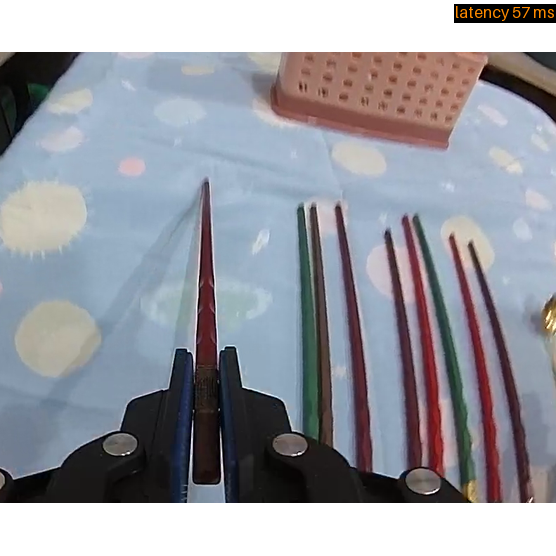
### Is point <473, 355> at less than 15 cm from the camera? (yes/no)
No.

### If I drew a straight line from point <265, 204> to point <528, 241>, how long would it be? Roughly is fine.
25 cm.

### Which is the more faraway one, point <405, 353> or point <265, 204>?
Point <265, 204>.

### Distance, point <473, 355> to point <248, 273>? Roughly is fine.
16 cm.

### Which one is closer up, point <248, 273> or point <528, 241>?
Point <248, 273>.

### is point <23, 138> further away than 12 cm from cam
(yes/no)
Yes.

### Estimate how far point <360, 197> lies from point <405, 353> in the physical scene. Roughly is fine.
13 cm.

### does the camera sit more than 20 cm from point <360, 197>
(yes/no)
Yes.

